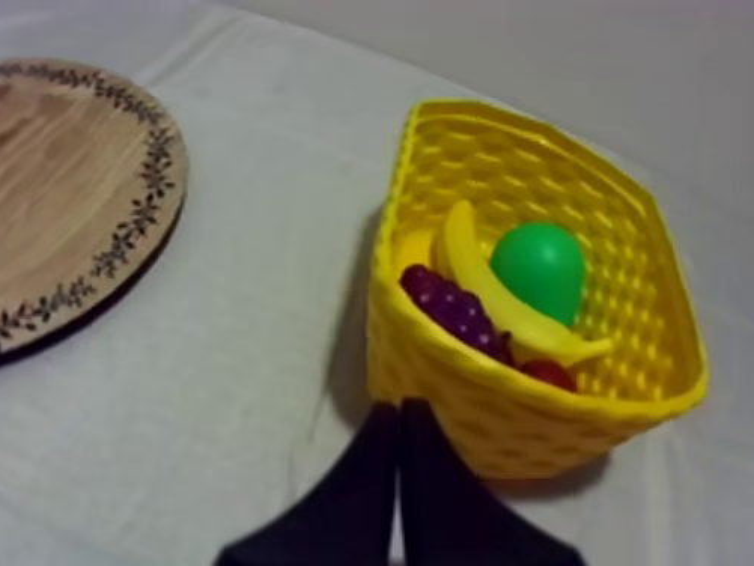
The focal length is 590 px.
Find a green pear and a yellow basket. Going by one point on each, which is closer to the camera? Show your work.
Green pear: at (542, 268), depth: about 36.5 cm
Yellow basket: at (532, 423), depth: about 23.8 cm
Comparison: 23.8 < 36.5
Closer: yellow basket
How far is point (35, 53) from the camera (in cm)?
41.5
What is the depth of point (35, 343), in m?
0.259
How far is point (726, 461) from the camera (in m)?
0.373
